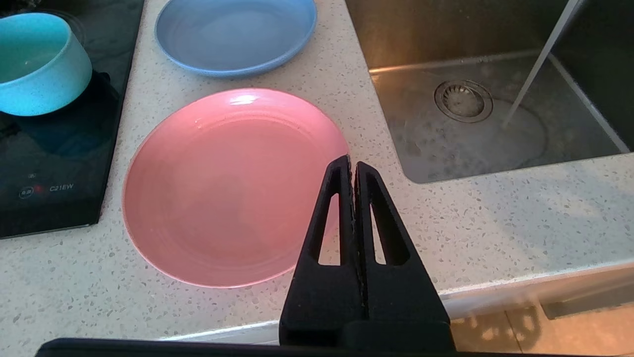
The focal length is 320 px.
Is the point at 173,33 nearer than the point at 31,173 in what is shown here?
No

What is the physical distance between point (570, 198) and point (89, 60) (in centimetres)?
53.5

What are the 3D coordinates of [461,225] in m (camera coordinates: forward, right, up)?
(0.289, 0.128, -0.040)

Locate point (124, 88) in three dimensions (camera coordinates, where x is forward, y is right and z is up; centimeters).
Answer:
(38.0, -23.2, 11.1)

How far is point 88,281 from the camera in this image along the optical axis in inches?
10.58

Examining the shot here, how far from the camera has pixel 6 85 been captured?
0.303 metres

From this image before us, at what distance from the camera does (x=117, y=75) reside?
0.392 metres

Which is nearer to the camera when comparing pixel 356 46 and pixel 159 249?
pixel 159 249

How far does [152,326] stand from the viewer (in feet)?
0.821

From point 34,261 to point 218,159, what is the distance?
179 millimetres

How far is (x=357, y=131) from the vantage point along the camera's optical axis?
34.4 centimetres

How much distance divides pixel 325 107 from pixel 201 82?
152 millimetres

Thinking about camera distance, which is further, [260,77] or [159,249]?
[260,77]

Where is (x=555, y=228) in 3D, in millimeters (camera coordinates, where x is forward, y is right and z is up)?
(286, 211, -42)

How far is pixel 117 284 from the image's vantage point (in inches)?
10.52

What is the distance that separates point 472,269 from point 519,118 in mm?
504

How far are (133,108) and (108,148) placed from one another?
5.7 cm

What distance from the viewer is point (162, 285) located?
10.47 inches

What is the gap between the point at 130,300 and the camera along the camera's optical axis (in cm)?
26.1

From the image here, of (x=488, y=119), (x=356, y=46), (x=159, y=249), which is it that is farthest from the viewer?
(x=488, y=119)

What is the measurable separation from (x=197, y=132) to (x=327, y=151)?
0.137 meters

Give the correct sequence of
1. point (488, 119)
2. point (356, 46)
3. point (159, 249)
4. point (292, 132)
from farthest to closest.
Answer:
point (488, 119) > point (356, 46) > point (292, 132) > point (159, 249)

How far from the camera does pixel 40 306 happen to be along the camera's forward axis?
0.260 meters
